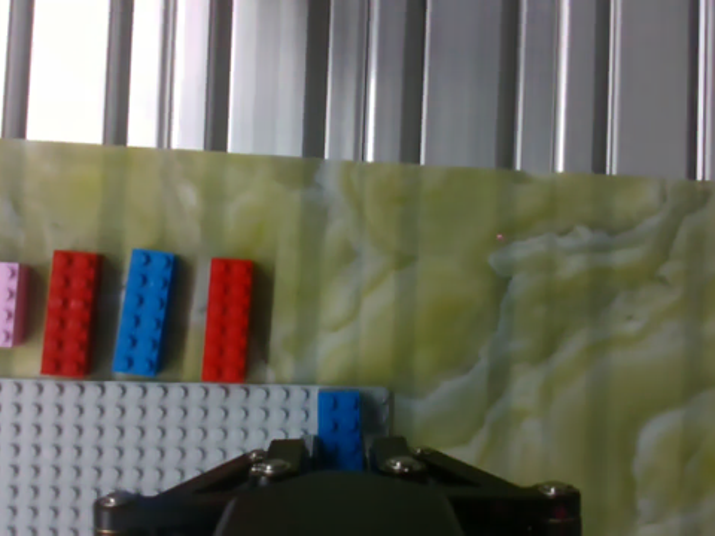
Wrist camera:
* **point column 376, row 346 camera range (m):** 0.271
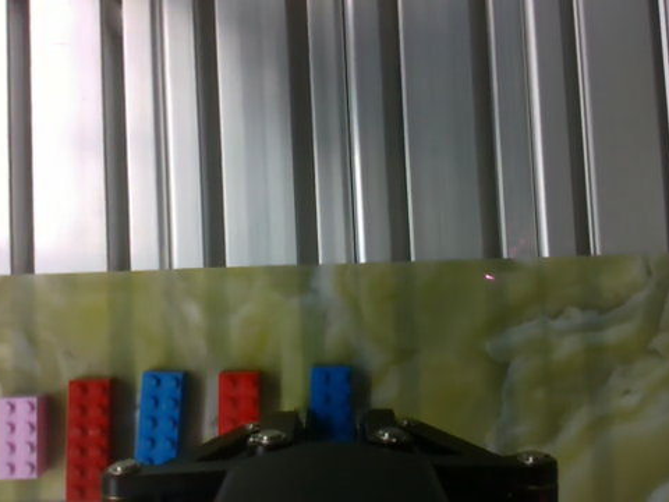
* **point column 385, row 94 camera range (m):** 0.273
